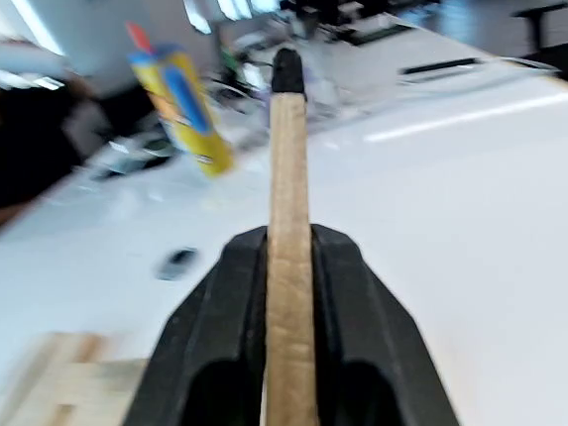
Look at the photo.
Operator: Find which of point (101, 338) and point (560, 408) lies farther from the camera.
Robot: point (101, 338)
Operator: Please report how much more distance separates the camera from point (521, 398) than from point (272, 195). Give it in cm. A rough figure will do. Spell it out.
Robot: seven centimetres
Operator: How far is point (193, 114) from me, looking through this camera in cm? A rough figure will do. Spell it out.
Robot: fifty-two centimetres
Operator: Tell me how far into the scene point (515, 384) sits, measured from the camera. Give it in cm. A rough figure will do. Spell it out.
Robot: seventeen centimetres
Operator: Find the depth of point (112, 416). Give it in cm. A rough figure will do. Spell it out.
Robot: twenty centimetres
